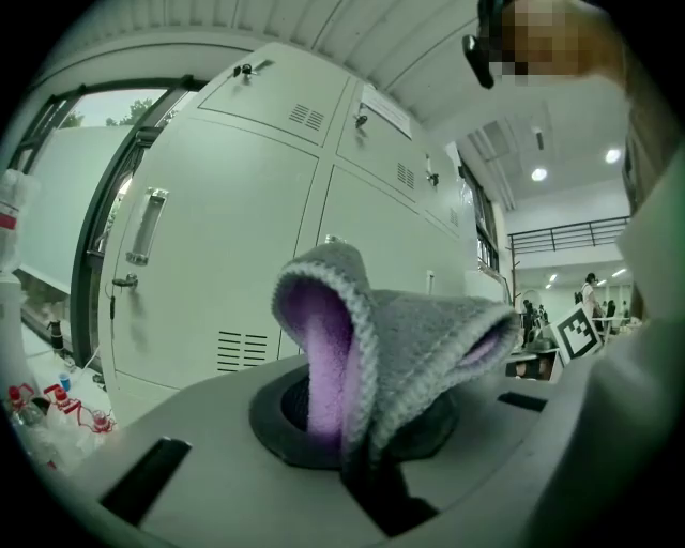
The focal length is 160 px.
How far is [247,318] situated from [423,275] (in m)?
0.395

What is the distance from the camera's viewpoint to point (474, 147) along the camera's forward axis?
2.697 metres

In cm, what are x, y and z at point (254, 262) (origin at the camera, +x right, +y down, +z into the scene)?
(-12.7, -1.3, 20.7)

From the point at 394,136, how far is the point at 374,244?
0.379m

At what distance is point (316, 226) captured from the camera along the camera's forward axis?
257 millimetres

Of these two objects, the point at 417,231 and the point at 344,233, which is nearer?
the point at 344,233

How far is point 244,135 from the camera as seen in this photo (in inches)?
7.71

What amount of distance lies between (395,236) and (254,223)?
28.3cm

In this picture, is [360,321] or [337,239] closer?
[360,321]

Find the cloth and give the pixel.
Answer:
(396, 344)

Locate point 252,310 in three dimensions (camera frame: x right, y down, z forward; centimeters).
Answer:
(-12.9, 5.4, 20.2)

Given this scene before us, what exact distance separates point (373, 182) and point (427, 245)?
22.7 centimetres

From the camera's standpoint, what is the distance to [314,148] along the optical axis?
0.260 m

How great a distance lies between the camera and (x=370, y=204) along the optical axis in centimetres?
32.0

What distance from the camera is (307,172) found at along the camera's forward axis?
253 mm

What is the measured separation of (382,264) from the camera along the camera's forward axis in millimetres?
325

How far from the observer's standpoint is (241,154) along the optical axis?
0.642 feet
